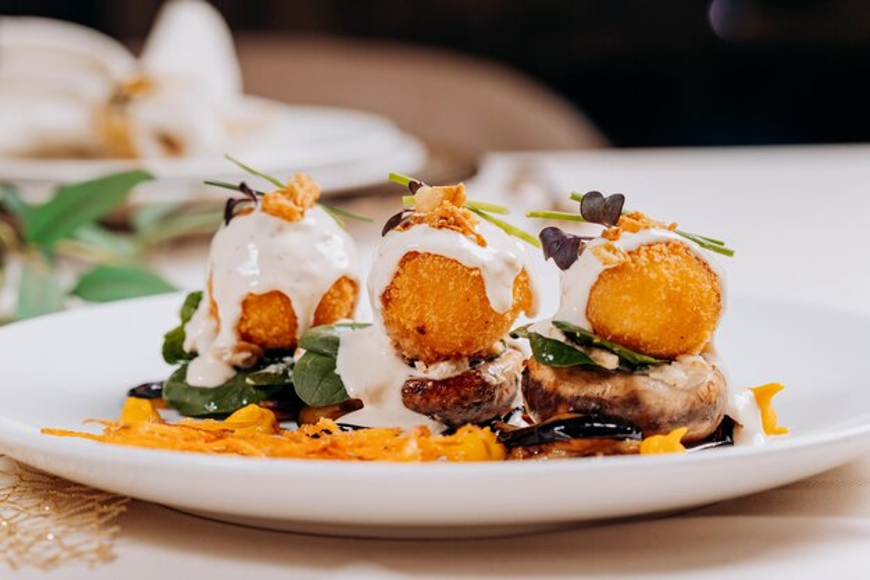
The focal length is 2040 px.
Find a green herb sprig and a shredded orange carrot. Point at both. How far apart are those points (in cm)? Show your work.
Green herb sprig: pixel (684, 234), depth ≈ 58.5 cm
Shredded orange carrot: pixel (292, 444), depth ≈ 54.6 cm
Difference across the image ≈ 12.4 cm
Depth difference = 58.5 - 54.6 = 3.9 cm
Distance = √(difference across the image² + depth difference²) = √(12.4² + 3.9²) = 13.0 cm
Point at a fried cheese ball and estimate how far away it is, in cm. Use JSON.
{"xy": [445, 309], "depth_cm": 58.5}
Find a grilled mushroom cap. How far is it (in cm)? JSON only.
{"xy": [627, 398], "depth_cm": 56.4}
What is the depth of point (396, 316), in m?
0.59
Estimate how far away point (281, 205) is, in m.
0.63
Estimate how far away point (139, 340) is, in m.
0.71
